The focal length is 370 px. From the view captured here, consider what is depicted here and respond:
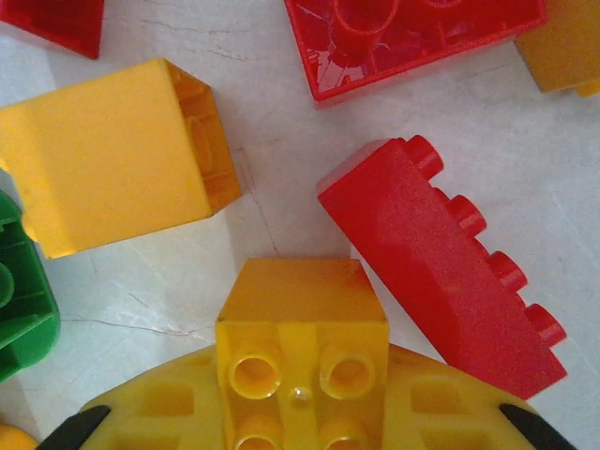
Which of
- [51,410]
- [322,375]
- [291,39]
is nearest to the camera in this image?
[322,375]

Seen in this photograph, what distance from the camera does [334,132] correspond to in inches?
3.93

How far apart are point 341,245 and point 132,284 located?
0.064 metres

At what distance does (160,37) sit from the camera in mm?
97

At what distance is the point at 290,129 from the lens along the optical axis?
3.95 inches

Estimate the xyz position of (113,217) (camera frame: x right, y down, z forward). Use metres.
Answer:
(-0.037, -0.002, 0.075)

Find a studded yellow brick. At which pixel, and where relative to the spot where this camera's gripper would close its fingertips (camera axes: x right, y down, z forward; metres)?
[302,319], offset (0.000, -0.019, -0.031)

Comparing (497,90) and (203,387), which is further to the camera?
(497,90)

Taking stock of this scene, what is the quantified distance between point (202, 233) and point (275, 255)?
2.2 cm

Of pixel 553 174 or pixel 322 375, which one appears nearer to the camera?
pixel 322 375

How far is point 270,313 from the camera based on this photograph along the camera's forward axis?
64 mm

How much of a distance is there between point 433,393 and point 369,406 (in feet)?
0.041

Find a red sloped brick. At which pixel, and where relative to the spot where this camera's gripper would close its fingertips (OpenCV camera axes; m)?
(441, 291), offset (0.030, -0.021, -0.014)

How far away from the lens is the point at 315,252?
0.107 m

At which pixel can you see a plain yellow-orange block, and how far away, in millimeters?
[112, 155], 72 millimeters

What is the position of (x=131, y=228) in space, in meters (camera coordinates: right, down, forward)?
(-0.033, 0.000, 0.075)

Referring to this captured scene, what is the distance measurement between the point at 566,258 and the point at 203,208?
101 millimetres

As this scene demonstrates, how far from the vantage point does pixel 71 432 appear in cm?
5.4

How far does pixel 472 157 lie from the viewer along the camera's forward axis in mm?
100

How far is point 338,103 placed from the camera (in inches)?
3.85
